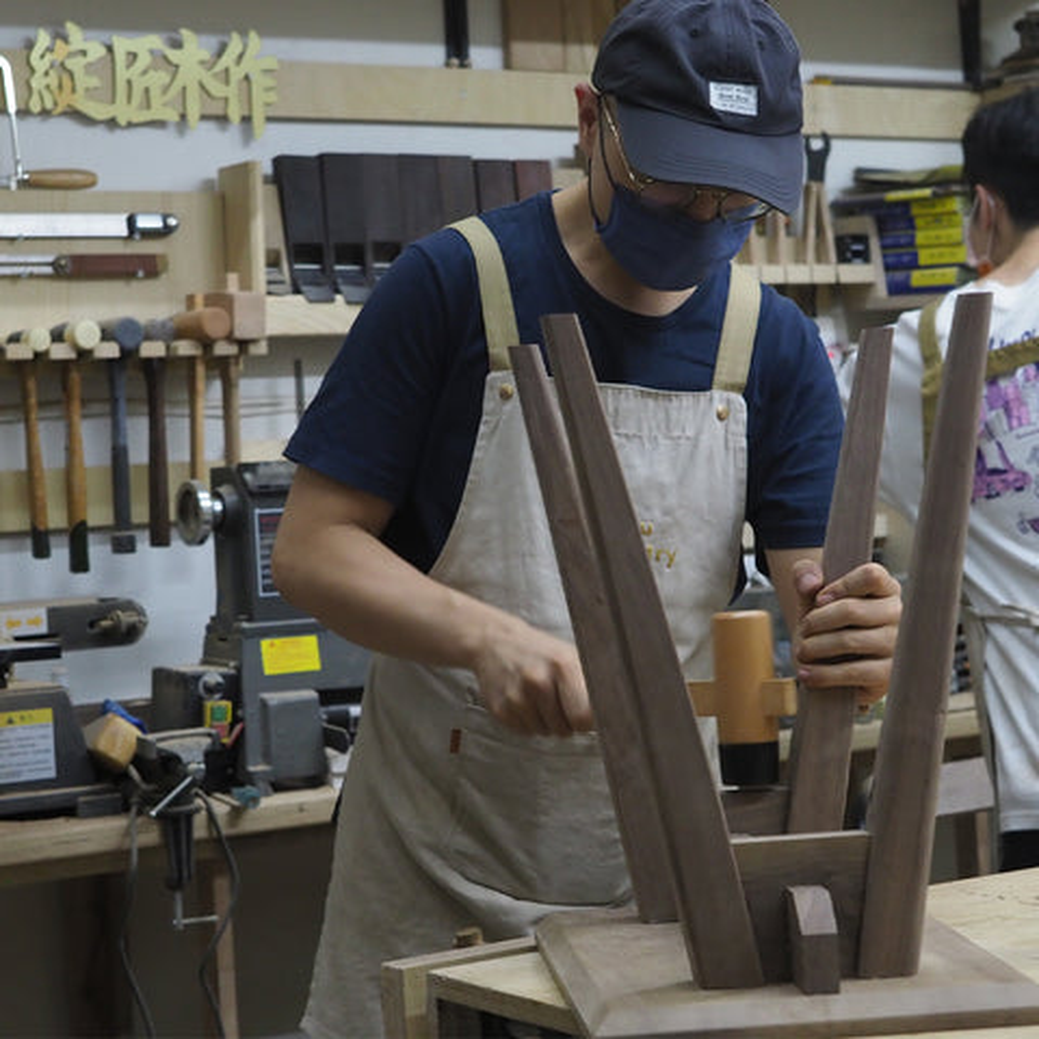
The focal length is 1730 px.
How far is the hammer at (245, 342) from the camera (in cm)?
339.1
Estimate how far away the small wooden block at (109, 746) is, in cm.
275.4
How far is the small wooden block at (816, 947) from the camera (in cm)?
115.1
